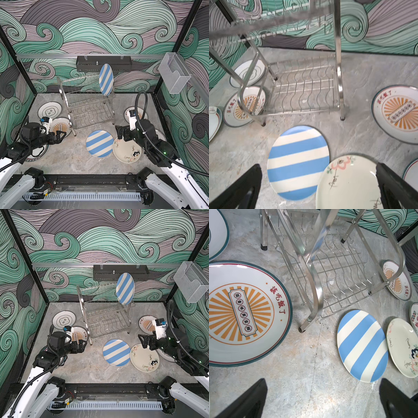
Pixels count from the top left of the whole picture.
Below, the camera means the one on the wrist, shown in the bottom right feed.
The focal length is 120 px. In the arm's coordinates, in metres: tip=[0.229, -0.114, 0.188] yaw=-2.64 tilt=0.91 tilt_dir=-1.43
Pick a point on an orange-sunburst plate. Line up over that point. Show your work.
Orange-sunburst plate: at (228, 313)
Spot straight below the gripper: (285, 371)
Gap right in the picture: about -0.122 m
Gap up in the picture: about 0.101 m
Picture right, in the arm's axes = (cos(yaw), sin(yaw)) = (cos(-2.64), sin(-2.64)) = (-0.877, -0.481)
Picture up, in the arm's axes = (-sin(yaw), cos(yaw)) = (0.481, -0.877)
Move = gap right * picture right + gap up * picture up = -0.122 * (-0.877, -0.481) + 0.101 * (0.481, -0.877) = (0.156, -0.030) m
New position = tip + move = (0.229, -0.114) + (0.156, -0.030) = (0.385, -0.144) m
Length of the move = sqrt(0.156^2 + (-0.030)^2) = 0.159 m
Lined up to begin with (within 0.02 m)? 0.159 >= 0.02, so no
